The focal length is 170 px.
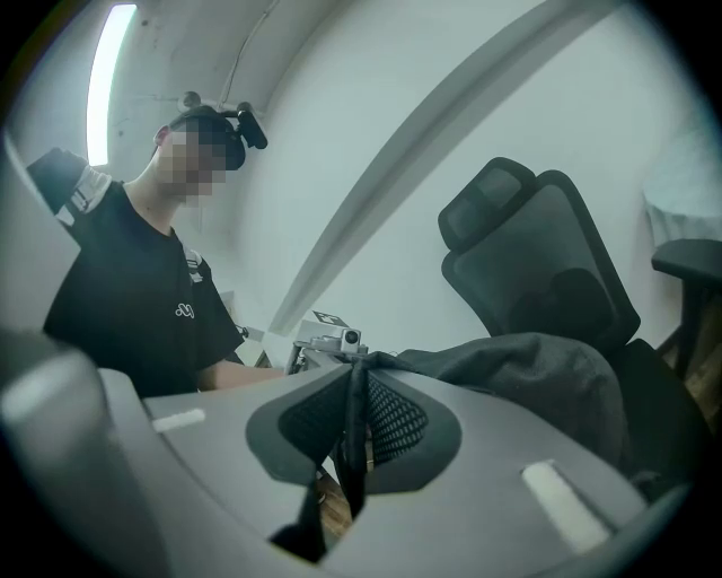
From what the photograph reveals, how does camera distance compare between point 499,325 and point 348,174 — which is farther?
point 348,174

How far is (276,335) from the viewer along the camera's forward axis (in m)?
1.858

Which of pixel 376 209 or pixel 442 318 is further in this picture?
pixel 376 209

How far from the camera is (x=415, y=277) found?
766mm

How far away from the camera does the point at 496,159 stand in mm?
383

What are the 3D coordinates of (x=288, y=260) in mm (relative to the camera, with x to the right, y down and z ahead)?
(-524, -179, 1149)

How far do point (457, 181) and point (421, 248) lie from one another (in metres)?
0.327

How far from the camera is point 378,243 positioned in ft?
2.820

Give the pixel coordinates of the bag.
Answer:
(530,374)

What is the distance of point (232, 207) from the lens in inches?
73.90

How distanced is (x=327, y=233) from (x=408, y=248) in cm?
44.5

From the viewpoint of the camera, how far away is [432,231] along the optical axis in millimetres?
685

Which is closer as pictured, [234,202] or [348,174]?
[348,174]

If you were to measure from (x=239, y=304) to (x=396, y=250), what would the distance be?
1951mm

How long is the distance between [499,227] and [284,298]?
1.401 metres

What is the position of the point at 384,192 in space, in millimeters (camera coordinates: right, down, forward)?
(111, -463, 785)

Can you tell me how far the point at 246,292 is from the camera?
1902 millimetres

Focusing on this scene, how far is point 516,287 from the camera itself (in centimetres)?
44.7
